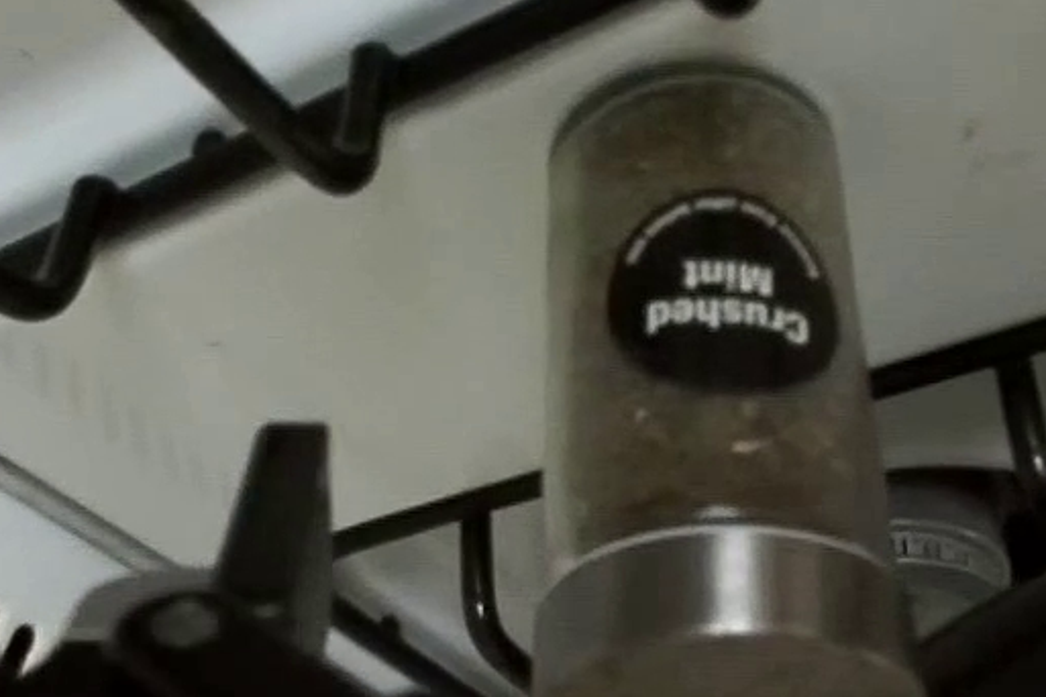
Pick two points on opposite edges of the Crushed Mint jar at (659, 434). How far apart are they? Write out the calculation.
Real size ≈ 4.1 cm
Opposite edges: (545, 453), (869, 401)
Apparent size = √((869 − 545)² + (453 − 401)²) = 328 px
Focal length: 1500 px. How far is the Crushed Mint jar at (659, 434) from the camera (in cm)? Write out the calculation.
Distance = focal length × real size ÷ apparent size = 1500 × 4.1 ÷ 328 = 18.7 cm
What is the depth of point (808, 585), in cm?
16.1
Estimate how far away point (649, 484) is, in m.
0.17
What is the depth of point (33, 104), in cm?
25.9
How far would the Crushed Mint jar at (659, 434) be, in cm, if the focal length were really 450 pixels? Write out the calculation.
Distance = focal length × real size ÷ apparent size = 450 × 4.1 ÷ 328 = 5.6 cm
